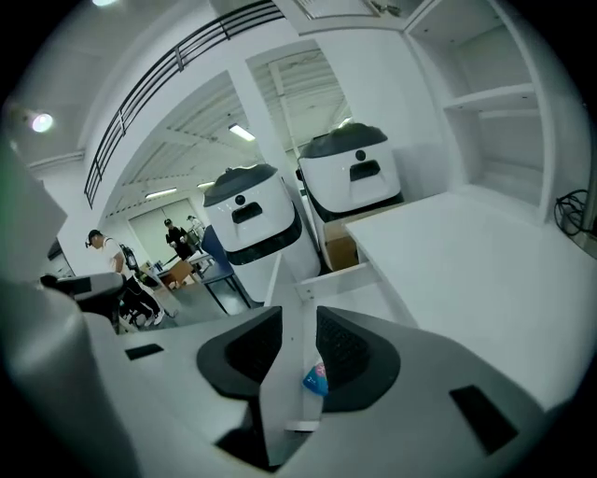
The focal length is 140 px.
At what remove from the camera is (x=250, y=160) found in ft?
14.51

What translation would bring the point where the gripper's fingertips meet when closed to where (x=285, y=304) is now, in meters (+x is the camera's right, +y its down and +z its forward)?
(-0.019, 0.095, 0.193)

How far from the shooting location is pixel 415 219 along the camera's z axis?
9.67 inches

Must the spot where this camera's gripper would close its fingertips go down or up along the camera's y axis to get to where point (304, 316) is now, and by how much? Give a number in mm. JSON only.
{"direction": "down", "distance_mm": 175}

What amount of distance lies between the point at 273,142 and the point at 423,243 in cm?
141.5

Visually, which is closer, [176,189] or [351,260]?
[351,260]

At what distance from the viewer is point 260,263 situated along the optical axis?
2.614 feet

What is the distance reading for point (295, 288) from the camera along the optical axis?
0.40 meters

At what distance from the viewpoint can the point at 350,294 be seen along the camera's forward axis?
390 mm

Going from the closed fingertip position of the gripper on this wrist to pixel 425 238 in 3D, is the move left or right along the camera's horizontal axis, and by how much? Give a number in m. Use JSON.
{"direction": "right", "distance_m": 0.225}

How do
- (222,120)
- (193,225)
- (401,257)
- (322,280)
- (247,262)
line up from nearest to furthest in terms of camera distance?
(401,257) → (322,280) → (247,262) → (222,120) → (193,225)

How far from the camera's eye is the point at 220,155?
11.289 feet

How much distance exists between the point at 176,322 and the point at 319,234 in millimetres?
2271

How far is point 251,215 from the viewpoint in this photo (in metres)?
0.72

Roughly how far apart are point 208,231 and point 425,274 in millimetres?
1610

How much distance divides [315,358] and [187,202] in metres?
6.12

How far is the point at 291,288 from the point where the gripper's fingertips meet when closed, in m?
0.27

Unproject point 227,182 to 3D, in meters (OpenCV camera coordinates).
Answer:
(-0.355, -0.286, 0.638)

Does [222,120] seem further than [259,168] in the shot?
Yes

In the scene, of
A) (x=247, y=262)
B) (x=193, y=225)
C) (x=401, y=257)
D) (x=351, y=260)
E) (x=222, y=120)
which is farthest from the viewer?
(x=193, y=225)

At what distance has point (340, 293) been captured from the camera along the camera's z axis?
403 mm

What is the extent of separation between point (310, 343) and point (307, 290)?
5.68 inches

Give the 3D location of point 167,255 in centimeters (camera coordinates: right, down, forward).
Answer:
(-440.5, 54.9, 374.0)

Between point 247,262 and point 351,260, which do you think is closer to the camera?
point 351,260

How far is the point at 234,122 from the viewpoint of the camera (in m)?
2.23

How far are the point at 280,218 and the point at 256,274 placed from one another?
0.36 meters

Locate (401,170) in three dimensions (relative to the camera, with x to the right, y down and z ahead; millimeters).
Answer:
(686, -454, 748)
